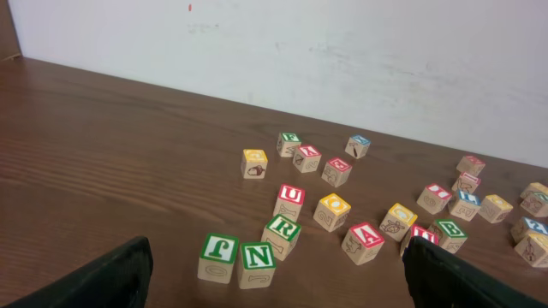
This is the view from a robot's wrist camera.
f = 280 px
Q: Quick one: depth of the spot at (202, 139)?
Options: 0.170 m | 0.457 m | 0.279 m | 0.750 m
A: 0.457 m
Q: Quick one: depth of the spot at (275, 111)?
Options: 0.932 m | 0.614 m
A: 0.614 m
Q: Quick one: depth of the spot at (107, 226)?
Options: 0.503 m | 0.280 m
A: 0.280 m
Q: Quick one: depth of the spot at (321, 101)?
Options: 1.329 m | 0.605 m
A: 0.605 m
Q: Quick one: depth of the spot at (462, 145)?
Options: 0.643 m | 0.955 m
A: 0.643 m
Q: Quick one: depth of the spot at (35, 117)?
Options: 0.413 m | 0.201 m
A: 0.413 m
